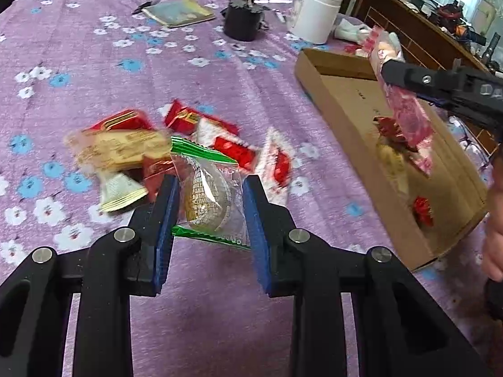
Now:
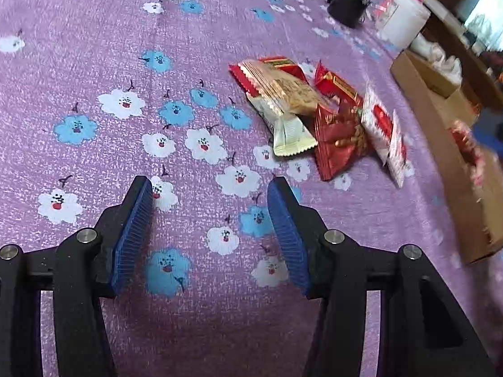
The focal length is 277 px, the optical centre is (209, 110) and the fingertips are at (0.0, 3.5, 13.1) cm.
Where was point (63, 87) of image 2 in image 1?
out of view
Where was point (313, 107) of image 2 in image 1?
[137, 159]
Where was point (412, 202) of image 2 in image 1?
[307, 224]
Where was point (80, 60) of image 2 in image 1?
out of view
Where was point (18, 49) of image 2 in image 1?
out of view
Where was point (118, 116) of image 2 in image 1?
out of view
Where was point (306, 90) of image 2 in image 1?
[144, 140]
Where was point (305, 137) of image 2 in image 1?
[133, 189]
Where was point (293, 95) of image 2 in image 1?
[109, 155]
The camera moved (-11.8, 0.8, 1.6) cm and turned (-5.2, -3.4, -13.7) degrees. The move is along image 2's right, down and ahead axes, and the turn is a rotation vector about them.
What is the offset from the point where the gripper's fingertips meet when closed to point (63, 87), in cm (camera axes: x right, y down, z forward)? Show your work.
In image 1: out of view, so can't triangulate
Depth by eye ≈ 15.2 cm
Right of the camera ≈ -8.9 cm
Down from the camera ≈ -1.4 cm
From the fingertips = (right, down, depth) - fingertips = (-8.9, -1.4, 15.2) - (0.0, 3.5, 13.1) = (-8.9, -4.9, 2.1) cm
If I closed now, would that point be between the fingertips? no
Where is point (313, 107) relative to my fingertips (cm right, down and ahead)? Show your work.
In image 1: (137, 159)
Lens distortion: small
With the camera's turn undone = (137, 159) rotated by (5.2, 3.4, 13.7) degrees = (148, 117)
Shift in x = 148 - 313 = -165 px
Pixels from centre = 148 - 209 = -61 px
Depth = (focal length × move right - pixels from centre × move ahead) / shift = (277 × (-11.8) - (-61) × 1.6) / (-165) = (-3268.6 - (-97.6)) / (-165) = -3171 / (-165) = 19.2 cm
Right of the camera ≈ 7.6 cm
Down from the camera ≈ -0.2 cm
From the fingertips = (right, down, depth) - fingertips = (7.6, -0.2, 19.2) - (0.0, 3.5, 13.1) = (7.6, -3.7, 6.1) cm
If I closed now, would that point be between the fingertips? no
